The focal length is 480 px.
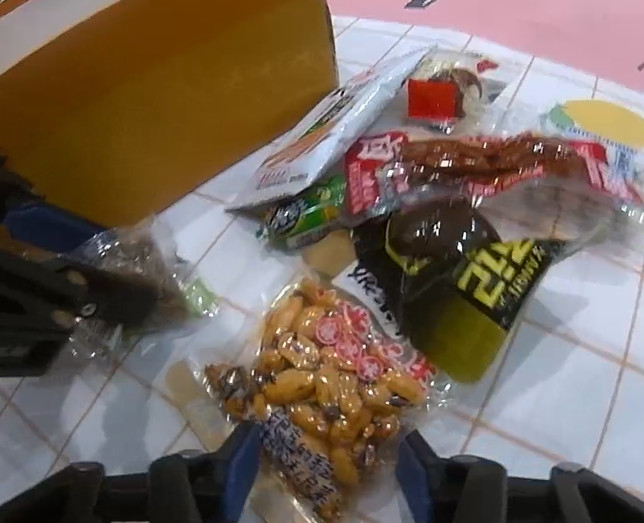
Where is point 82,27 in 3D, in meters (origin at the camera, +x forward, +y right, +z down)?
(0.163, -0.097, -0.099)

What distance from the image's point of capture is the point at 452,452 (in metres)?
0.153

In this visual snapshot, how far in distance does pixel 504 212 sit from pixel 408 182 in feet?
0.135

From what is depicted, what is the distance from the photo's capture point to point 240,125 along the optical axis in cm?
24.9

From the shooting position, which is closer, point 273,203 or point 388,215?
point 388,215

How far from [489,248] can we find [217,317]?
0.116 m

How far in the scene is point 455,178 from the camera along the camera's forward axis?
19.0 centimetres

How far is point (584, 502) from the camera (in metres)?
0.071

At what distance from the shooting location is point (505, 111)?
26.0 centimetres

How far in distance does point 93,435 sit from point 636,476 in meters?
0.217

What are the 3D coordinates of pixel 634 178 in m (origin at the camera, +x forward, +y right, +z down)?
(0.196, 0.151, -0.045)

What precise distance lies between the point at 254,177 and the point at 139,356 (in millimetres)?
105

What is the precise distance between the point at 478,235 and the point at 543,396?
0.211 feet

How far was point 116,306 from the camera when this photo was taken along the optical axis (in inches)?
6.05

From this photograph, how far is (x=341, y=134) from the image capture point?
8.29 inches

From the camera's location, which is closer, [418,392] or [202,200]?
[418,392]

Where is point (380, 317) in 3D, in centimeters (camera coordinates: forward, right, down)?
(16.5, 2.0, 1.9)

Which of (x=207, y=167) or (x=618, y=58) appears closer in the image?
(x=207, y=167)

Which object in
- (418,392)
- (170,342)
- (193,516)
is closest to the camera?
(193,516)

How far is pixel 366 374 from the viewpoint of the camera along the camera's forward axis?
15.1 cm

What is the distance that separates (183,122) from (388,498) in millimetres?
191

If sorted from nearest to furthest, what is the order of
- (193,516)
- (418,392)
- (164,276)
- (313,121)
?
(193,516), (418,392), (164,276), (313,121)

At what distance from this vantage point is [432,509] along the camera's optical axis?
8.0 centimetres
